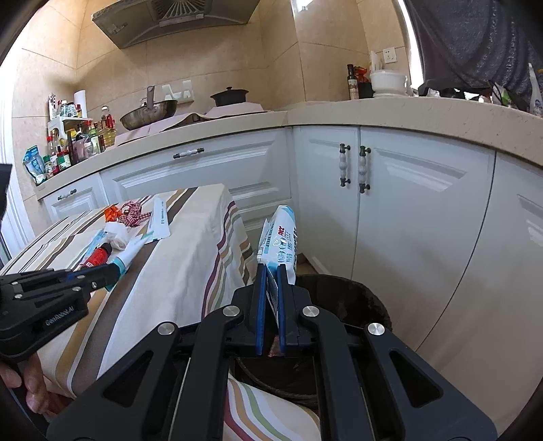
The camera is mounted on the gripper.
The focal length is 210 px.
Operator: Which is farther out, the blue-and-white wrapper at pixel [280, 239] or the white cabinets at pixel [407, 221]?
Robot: the white cabinets
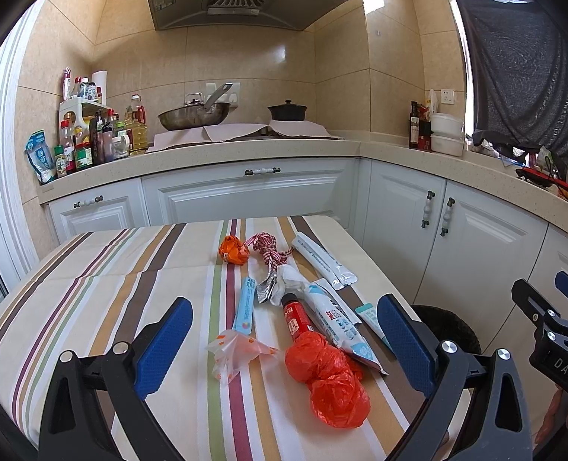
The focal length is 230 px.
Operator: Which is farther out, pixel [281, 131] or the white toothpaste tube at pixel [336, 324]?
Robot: pixel [281, 131]
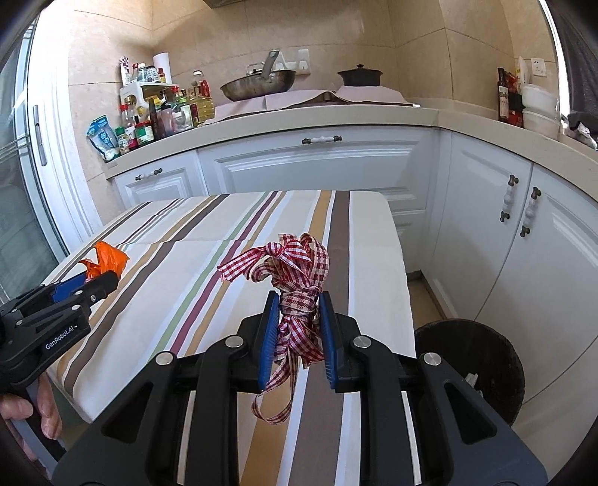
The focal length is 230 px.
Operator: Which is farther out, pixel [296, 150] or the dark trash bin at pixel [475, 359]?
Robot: pixel [296, 150]
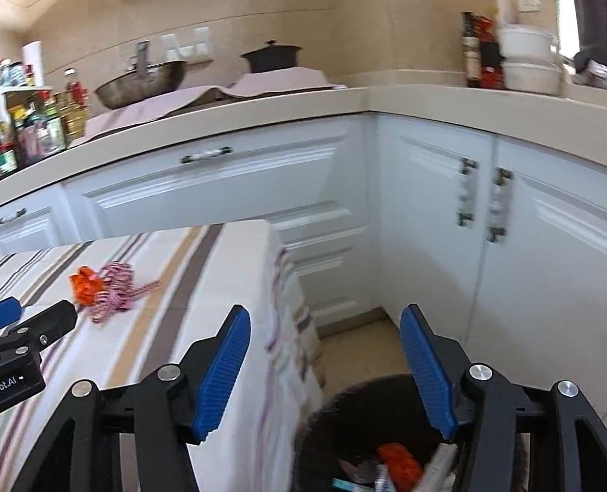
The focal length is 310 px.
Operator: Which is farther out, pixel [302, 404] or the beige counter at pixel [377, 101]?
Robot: the beige counter at pixel [377, 101]
